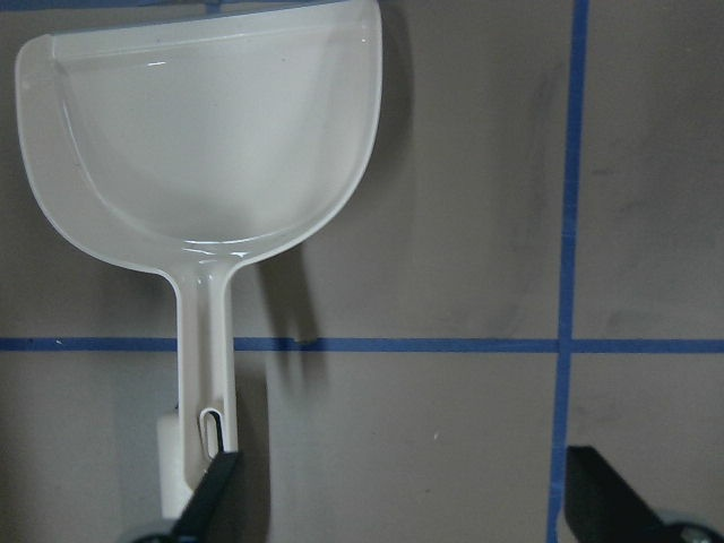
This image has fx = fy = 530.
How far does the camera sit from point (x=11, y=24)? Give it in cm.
36.0 cm

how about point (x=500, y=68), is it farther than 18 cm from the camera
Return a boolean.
true

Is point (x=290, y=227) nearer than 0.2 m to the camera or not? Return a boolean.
false

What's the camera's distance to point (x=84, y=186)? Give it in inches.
14.5 in

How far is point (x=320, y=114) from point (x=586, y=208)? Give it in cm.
19.1 cm

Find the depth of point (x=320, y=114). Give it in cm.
35.4 cm

